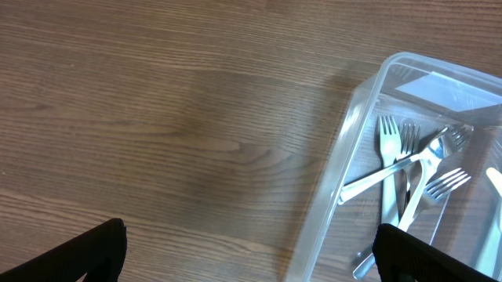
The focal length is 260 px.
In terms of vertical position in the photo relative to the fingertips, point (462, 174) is further up.
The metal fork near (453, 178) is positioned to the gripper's right.
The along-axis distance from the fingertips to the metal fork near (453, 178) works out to 20.0 cm.
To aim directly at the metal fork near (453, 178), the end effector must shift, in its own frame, down.
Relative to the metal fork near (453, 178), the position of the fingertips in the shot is lower.
